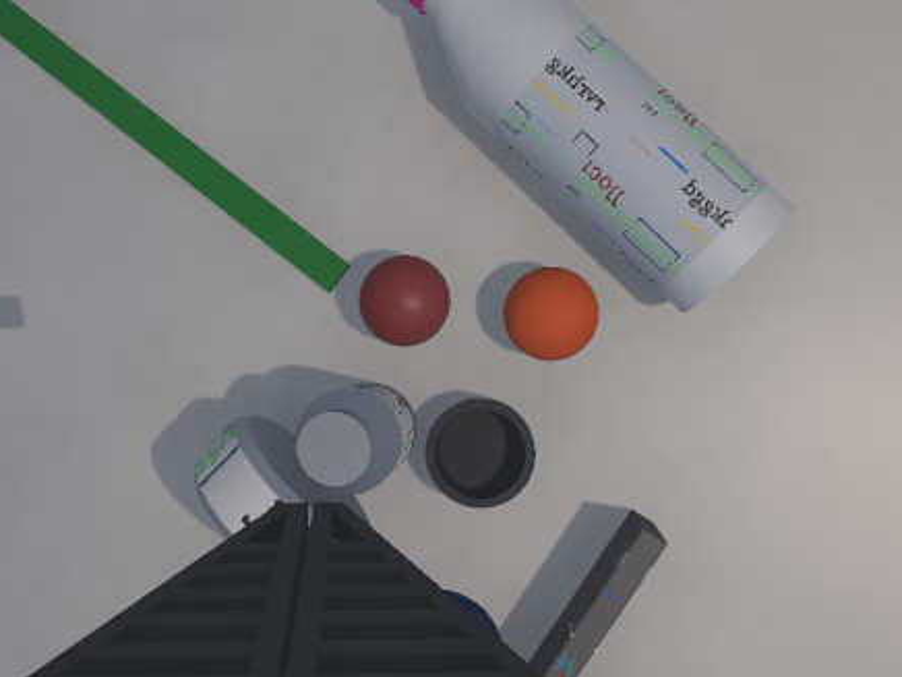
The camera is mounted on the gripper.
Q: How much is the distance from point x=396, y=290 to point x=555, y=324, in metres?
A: 0.071 m
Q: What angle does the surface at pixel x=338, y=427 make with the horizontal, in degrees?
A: 1 deg
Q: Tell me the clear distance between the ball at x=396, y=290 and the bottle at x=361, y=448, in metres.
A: 0.021 m
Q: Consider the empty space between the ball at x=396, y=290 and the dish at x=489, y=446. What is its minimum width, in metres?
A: 0.032 m
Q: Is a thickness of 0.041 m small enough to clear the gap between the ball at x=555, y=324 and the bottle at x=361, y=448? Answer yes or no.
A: yes
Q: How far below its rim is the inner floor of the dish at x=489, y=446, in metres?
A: 0.019 m
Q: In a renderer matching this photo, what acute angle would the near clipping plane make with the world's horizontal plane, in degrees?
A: 5 deg
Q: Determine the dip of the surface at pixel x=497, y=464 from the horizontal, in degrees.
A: 0 deg
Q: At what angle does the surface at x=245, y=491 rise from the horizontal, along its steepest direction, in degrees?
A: 17 deg
